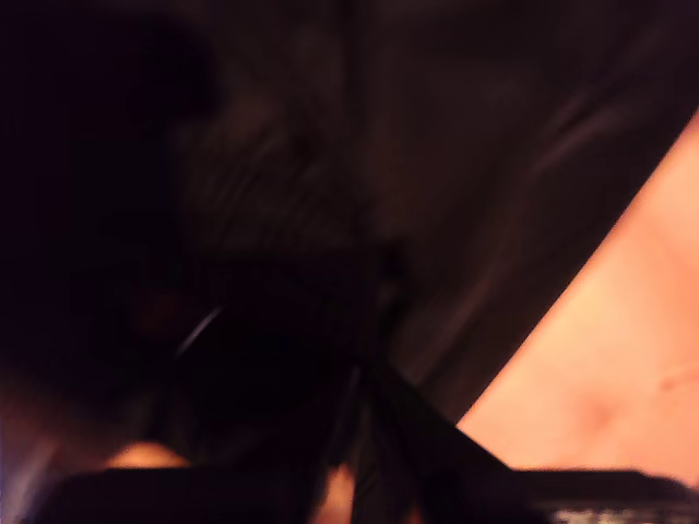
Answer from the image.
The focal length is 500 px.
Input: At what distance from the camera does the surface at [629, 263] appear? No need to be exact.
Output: 272 mm.
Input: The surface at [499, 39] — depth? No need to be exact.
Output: 227 mm.
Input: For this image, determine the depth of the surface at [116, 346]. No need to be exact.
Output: 197 mm.
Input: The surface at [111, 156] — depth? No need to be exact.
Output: 190 mm.
